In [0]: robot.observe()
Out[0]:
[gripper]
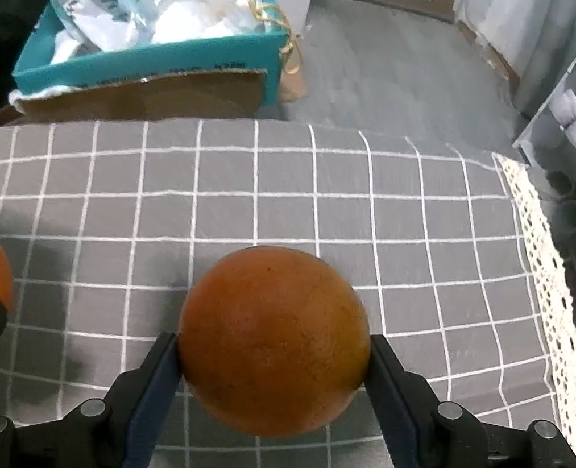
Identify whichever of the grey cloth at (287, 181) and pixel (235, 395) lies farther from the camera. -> grey cloth at (287, 181)
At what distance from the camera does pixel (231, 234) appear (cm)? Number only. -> 22.5
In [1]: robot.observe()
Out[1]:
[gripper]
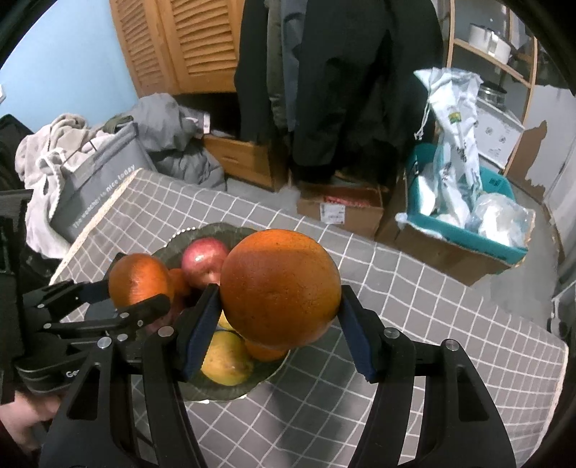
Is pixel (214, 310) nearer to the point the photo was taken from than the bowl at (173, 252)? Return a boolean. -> True
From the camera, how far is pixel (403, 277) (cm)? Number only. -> 26.3
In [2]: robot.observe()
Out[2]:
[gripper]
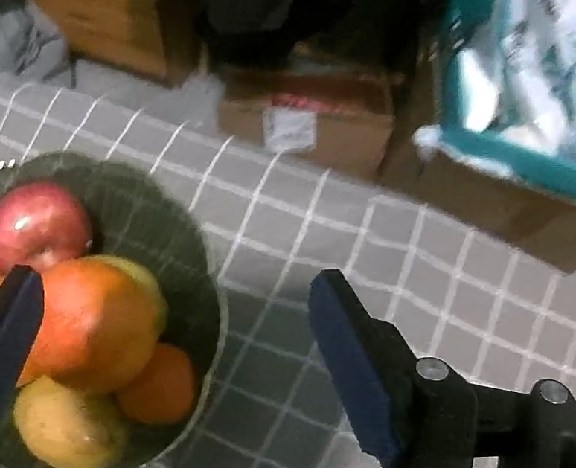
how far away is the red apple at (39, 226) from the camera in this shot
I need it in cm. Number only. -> 25.3
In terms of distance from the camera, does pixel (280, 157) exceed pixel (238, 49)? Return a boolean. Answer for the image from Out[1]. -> True
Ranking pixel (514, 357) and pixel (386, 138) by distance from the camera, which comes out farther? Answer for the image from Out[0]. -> pixel (386, 138)
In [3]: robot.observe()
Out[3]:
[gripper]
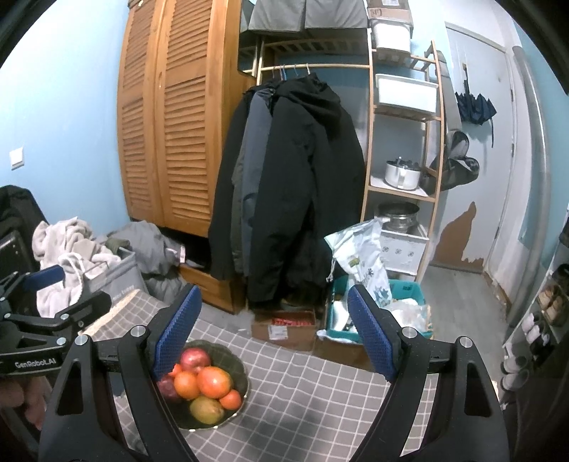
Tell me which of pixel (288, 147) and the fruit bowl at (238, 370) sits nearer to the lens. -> fruit bowl at (238, 370)
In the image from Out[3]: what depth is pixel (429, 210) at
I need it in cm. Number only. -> 92.3
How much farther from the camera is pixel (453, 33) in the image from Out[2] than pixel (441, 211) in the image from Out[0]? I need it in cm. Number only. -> 22.7
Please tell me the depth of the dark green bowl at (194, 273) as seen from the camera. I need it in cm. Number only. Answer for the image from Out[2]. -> 28.4
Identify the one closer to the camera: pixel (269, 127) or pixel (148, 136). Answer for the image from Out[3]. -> pixel (269, 127)
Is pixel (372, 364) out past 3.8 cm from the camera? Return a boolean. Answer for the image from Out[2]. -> True
